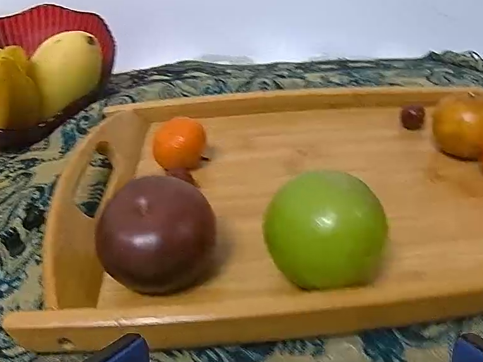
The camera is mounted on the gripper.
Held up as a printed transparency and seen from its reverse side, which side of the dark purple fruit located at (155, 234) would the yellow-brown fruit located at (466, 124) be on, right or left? Left
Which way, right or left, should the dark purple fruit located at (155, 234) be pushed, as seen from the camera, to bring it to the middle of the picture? Right
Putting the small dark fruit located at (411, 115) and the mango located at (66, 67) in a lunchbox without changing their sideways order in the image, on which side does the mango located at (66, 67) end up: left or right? Left
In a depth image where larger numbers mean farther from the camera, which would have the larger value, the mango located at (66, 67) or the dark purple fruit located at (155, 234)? The mango
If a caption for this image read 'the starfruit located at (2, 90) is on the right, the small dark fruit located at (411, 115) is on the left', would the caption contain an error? Yes
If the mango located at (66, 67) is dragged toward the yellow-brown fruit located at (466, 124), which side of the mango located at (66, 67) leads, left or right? Right
